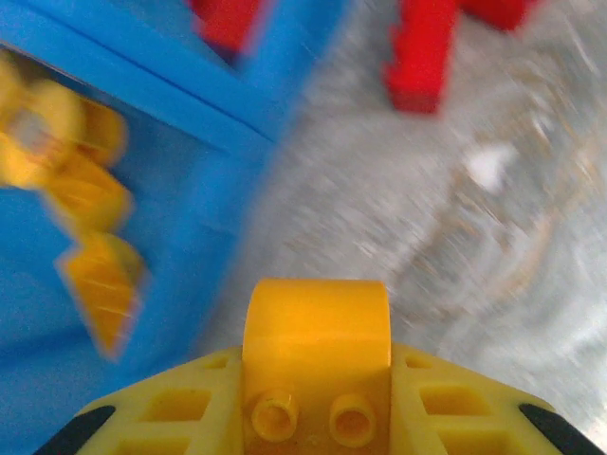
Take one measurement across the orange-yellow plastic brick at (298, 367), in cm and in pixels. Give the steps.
Physical size ≈ 3.0 cm
Edge pixels: (243, 367), (390, 367)
Size in pixels = 390 − 243 = 147 px
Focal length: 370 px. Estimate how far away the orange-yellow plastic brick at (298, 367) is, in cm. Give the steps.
Distance from the camera = focal length × physical size / size in pixels = 370 × 3.0 / 147 = 7.6 cm
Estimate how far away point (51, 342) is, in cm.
18.7
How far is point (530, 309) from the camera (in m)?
0.158
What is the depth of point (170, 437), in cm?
5.7
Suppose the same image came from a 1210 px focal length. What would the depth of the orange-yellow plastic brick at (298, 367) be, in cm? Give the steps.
Distance from the camera = focal length × physical size / size in pixels = 1210 × 3.0 / 147 = 24.7 cm
